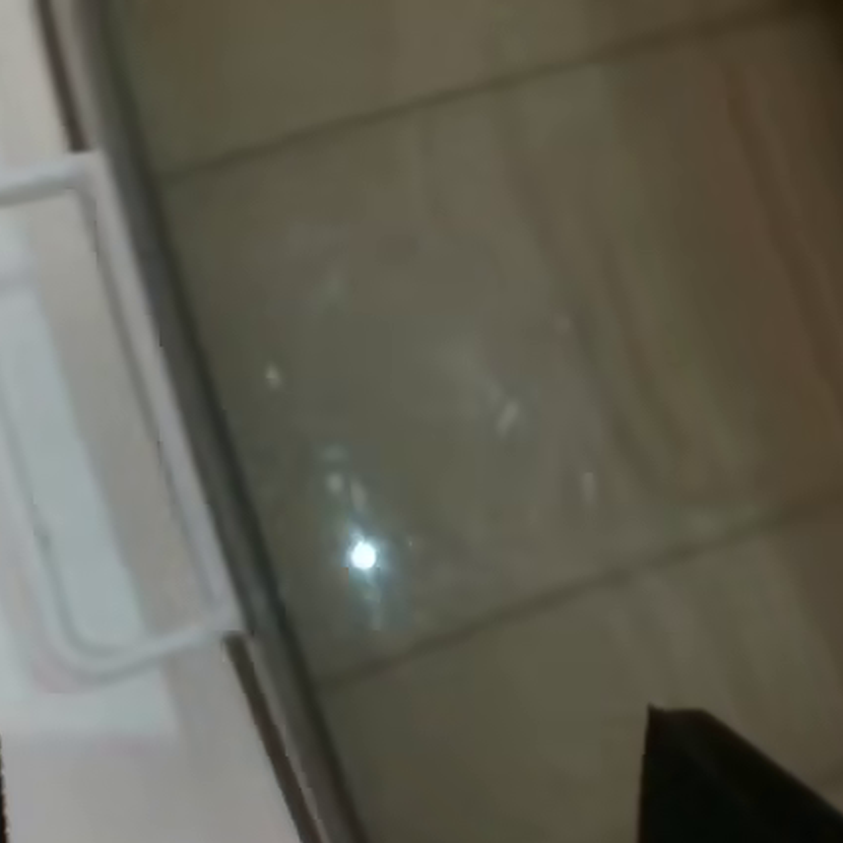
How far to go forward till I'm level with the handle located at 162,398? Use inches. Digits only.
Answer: 6
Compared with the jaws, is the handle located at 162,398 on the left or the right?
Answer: left
